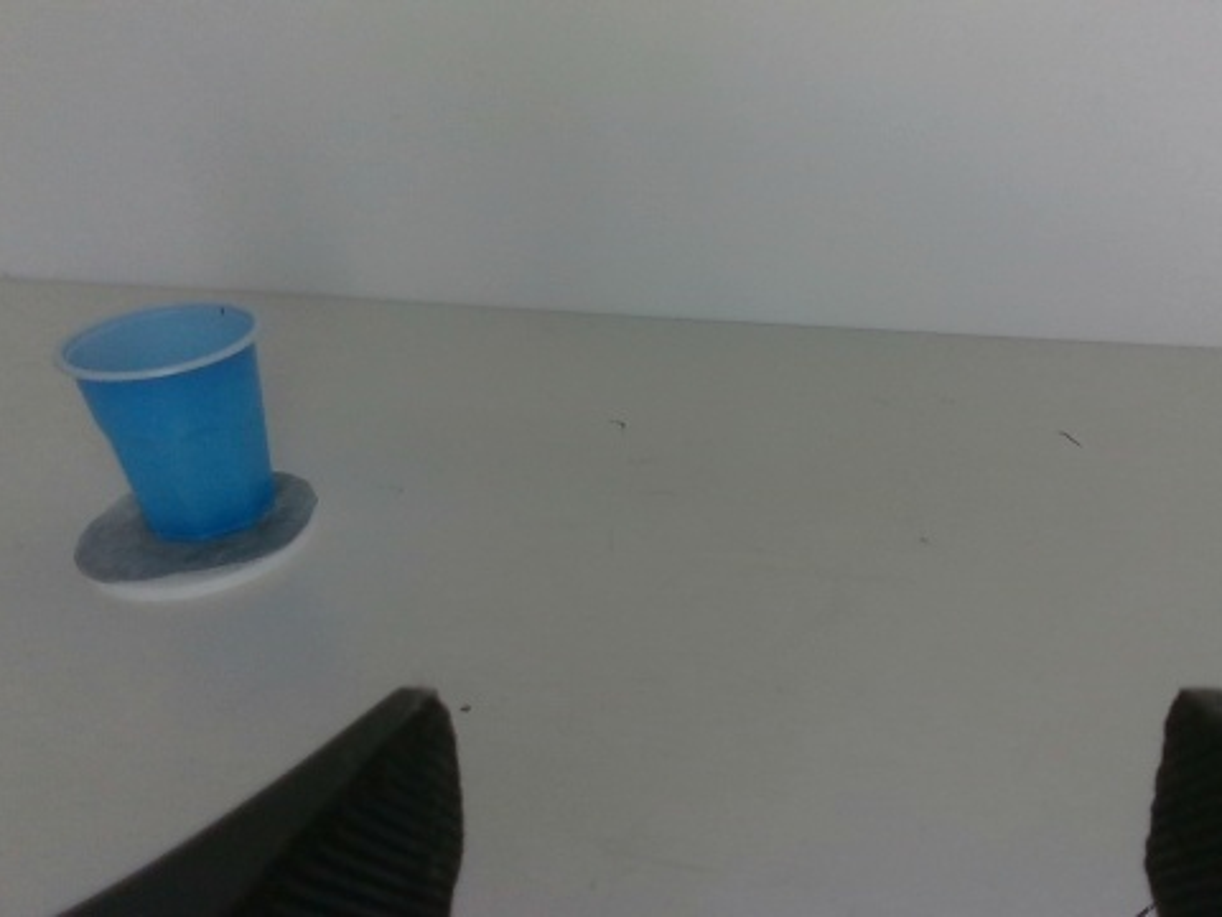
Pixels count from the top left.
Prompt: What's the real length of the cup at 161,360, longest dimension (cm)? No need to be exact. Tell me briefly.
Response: Based on the photo, the length of the cup at 161,360 is estimated at 9cm.

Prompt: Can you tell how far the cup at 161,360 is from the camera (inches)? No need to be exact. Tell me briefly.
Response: The cup at 161,360 has a depth from the camera of 17in.

